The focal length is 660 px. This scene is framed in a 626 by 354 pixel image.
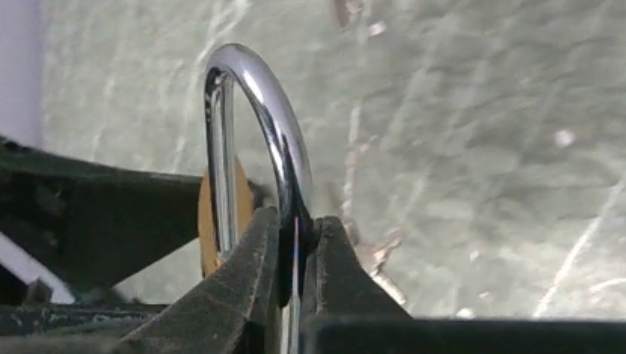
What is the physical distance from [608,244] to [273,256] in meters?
0.172

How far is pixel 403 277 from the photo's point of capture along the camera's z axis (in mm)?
324

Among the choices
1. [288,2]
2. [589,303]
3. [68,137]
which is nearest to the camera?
[589,303]

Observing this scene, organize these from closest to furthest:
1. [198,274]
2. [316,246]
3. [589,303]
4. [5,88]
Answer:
[316,246] → [589,303] → [198,274] → [5,88]

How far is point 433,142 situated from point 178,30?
25.0cm

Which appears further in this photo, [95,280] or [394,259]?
[394,259]

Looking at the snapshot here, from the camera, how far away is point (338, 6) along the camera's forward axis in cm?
34.0

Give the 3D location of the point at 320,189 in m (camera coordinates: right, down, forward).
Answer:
(0.004, 0.006, 0.366)

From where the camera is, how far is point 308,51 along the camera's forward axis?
1.187 ft

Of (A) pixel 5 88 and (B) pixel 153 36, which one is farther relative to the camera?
(A) pixel 5 88

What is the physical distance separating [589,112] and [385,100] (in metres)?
0.106

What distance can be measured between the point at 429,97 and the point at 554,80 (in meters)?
0.063

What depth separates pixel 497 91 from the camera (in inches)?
10.62

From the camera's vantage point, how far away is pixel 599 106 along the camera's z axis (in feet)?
0.775

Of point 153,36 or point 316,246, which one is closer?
point 316,246

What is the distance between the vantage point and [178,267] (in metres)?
0.512

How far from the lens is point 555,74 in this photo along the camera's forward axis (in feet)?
0.815

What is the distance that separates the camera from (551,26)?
0.812 feet

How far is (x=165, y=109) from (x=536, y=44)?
319 mm

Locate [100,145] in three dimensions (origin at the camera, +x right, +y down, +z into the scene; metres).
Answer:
(-0.196, -0.030, 0.610)

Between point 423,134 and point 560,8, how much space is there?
8.7 cm

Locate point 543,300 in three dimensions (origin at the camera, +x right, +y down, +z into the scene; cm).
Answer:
(9.3, 5.0, 26.4)

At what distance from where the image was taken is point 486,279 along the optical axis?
28.5 cm
